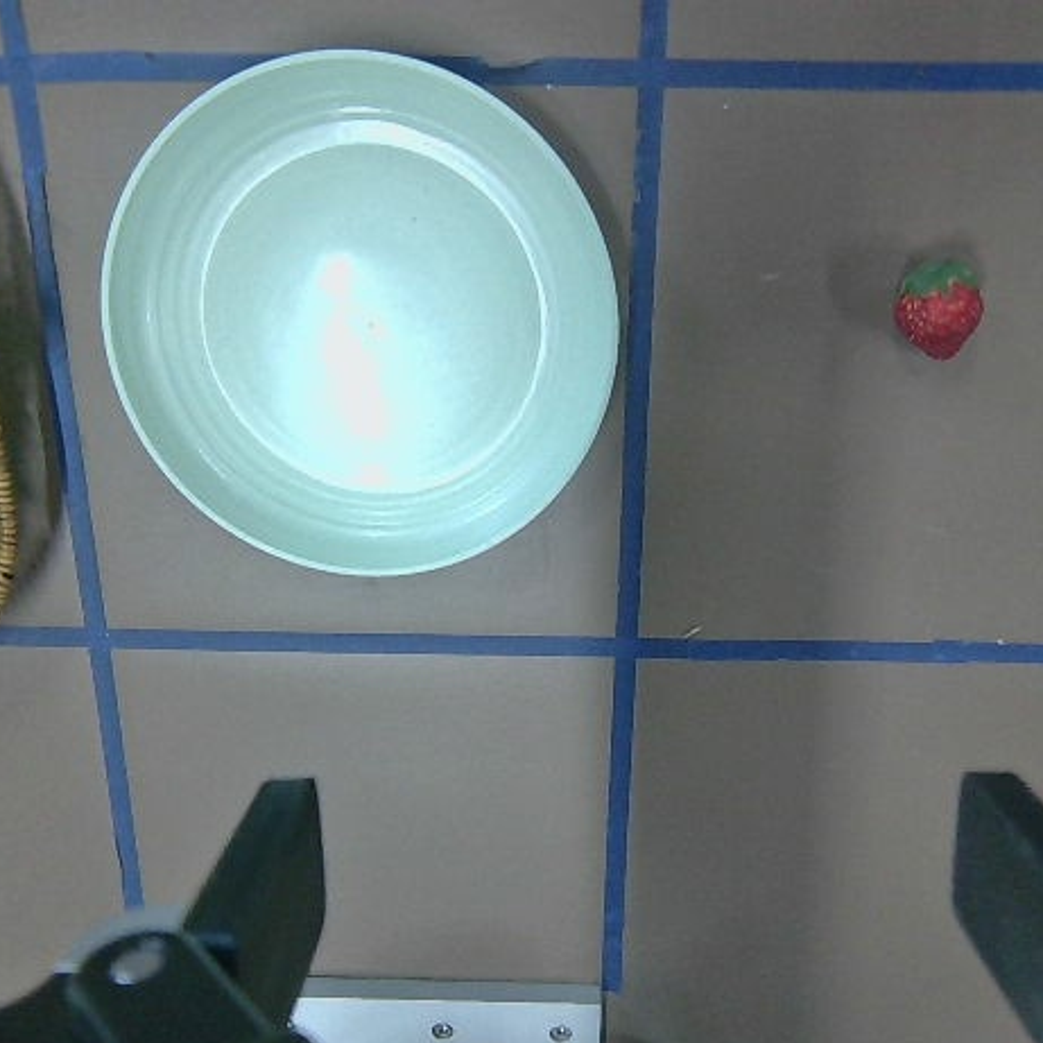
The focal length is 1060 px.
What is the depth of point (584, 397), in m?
0.418
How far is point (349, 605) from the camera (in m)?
0.472
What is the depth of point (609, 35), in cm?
39.1
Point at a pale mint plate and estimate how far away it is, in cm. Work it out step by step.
Pixel: (358, 295)
Endpoints: (359, 53), (359, 573)
Size in pixels = 573 - 53 = 520 px
Actual size: about 19.7 cm
Depth = focal length * actual size / size in pixels = 1060 * 19.7 / 520 = 40.2 cm
